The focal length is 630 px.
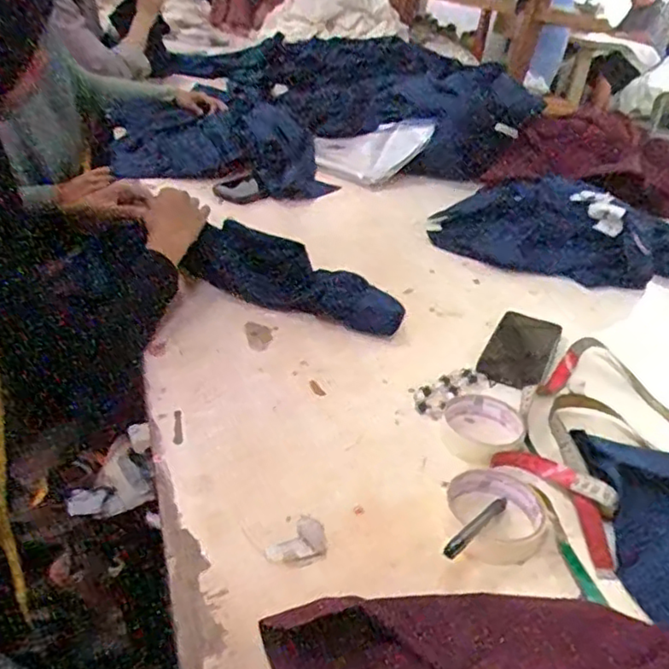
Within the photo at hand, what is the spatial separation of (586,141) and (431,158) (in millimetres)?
294

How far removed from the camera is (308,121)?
173.8 cm

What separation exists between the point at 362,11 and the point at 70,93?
5.173 ft

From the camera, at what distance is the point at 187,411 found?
2.086 feet

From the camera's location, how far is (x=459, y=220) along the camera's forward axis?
3.580ft

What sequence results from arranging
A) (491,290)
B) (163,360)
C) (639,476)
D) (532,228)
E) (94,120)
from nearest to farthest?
(639,476) < (163,360) < (491,290) < (532,228) < (94,120)

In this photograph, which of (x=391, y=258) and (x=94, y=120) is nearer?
(x=391, y=258)

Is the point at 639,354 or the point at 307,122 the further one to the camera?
the point at 307,122

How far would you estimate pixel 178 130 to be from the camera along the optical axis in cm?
146.2

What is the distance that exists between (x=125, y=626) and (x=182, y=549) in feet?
1.691

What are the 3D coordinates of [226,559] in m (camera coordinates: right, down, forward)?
(-0.084, 0.175, 0.489)

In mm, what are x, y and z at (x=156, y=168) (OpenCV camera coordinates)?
(-437, -408, 1548)

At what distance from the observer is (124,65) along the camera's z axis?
1.540m

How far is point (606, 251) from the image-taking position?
3.261 feet

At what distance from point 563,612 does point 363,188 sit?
93.8 cm

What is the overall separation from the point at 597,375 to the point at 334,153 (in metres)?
0.842

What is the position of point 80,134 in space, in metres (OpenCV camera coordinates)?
(-0.581, -0.458, 1.439)

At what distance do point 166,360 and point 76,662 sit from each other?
50.2cm

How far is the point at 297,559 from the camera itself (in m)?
0.492

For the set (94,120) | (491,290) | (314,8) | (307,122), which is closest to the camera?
(491,290)

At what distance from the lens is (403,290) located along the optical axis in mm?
905

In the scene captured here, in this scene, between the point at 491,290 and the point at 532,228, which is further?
the point at 532,228

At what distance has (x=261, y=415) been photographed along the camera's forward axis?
63.5 centimetres
